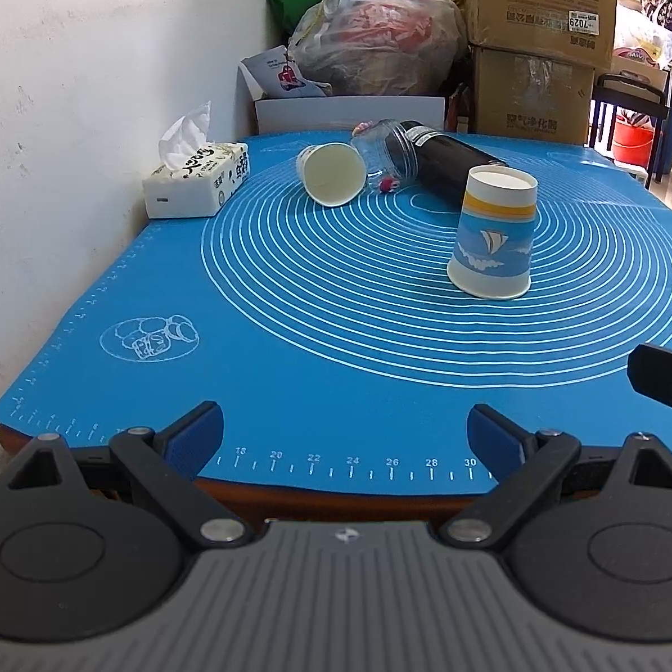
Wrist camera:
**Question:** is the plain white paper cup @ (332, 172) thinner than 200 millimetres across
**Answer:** yes

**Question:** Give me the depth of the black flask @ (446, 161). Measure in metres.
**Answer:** Somewhere near 0.410 metres.

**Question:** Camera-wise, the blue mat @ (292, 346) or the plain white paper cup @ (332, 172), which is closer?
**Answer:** The blue mat is the nearer one.

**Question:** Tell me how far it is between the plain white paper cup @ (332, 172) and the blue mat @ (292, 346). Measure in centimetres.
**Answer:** Looks like 23.3 centimetres.

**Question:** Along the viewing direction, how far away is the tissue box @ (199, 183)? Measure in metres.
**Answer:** Depth: 0.415 metres.

